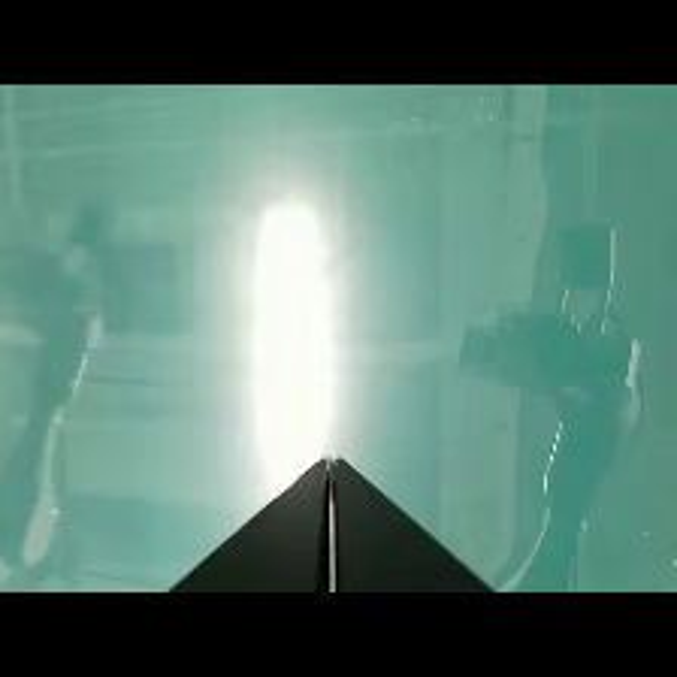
### Give me the depth of the surface at 521,451.
(a) 32 centimeters (b) 22 centimeters
a

### the surface at 602,143 or the surface at 261,548 nearer to camera
(a) the surface at 261,548 (b) the surface at 602,143
a

### the depth at the surface at 327,312?
(a) 74 centimeters (b) 7 centimeters (c) 34 centimeters (d) 16 centimeters
c

